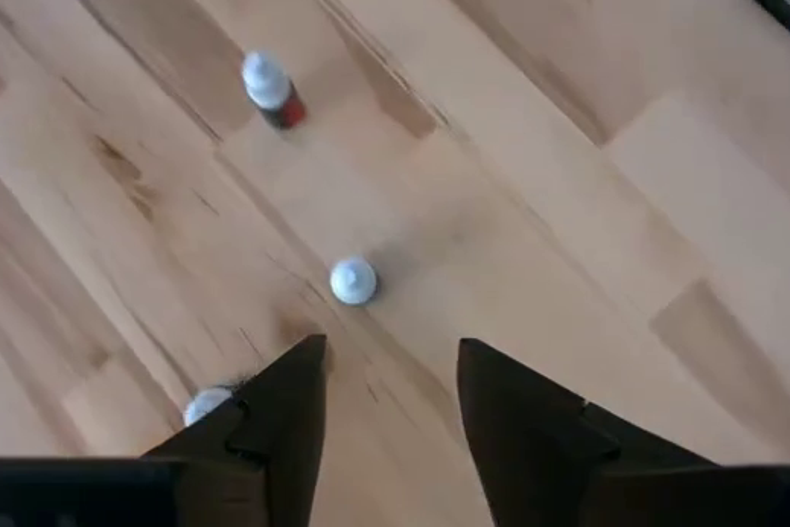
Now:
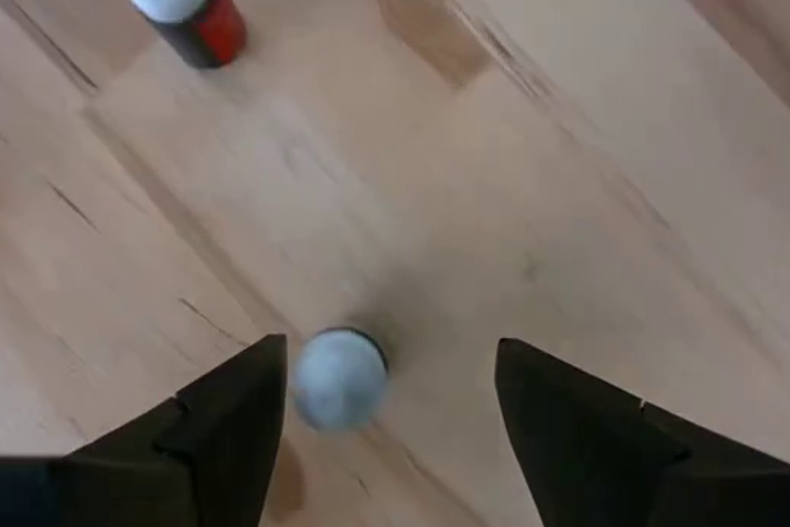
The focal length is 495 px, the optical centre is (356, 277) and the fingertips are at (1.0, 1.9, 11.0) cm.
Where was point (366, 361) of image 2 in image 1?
[367, 273]
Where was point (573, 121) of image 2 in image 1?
[483, 157]
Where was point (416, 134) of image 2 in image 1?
[396, 164]
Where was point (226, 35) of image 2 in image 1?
[294, 113]
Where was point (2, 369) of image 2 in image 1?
[165, 296]
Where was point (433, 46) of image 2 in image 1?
[405, 117]
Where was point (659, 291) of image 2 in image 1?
[533, 251]
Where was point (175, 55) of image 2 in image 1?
[265, 123]
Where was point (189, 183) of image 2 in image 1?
[272, 192]
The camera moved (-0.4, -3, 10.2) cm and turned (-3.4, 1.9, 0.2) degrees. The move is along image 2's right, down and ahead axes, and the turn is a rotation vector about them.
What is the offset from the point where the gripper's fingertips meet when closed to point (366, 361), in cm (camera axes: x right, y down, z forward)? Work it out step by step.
In image 1: (367, 273)
Lens distortion: small
With the camera's turn undone = (367, 273) rotated by (3.4, -1.9, -0.2) degrees = (351, 244)
Disparity in y = 244 - 361 = -117 px
Pixels from centre = 244 - 277 = -33 px
Depth = (focal length * move down - pixels from centre * move ahead) / disparity = (495 * (-3) - (-33) * 10.2) / (-117) = (-1485 - (-336.6)) / (-117) = -1148.4 / (-117) = 9.8 cm
Right of the camera = (x - centre x) * depth / focal length = (366 - 356) * 9.8 / 495 = 0.2 cm
Down from the camera = (y - centre y) * depth / focal length = (361 - 277) * 9.8 / 495 = 1.7 cm
From the fingertips = (right, down, depth) - fingertips = (0.2, 1.7, 9.8) - (1.0, 1.9, 11.0) = (-0.8, -0.2, -1.2) cm
Is that point where the fingertips would close? yes
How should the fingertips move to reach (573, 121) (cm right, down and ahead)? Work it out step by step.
In image 1: (483, 157)
Lens distortion: small
With the camera's turn undone = (483, 157) rotated by (3.4, -1.9, -0.2) degrees = (467, 126)
Disparity in x = 467 - 573 = -106 px
Pixels from centre = 467 - 356 = 111 px
Depth = (focal length * move right - pixels from centre * move ahead) / disparity = (495 * (-0.4) - 111 * 10.2) / (-106) = (-198 - 1132.2) / (-106) = -1330.2 / (-106) = 12.5 cm
Right of the camera = (x - centre x) * depth / focal length = (573 - 356) * 12.5 / 495 = 5.5 cm
Down from the camera = (y - centre y) * depth / focal length = (121 - 277) * 12.5 / 495 = -3.9 cm
From the fingertips = (right, down, depth) - fingertips = (5.5, -3.9, 12.5) - (1.0, 1.9, 11.0) = (4.5, -5.8, 1.5) cm
Is that point where the fingertips would close? no
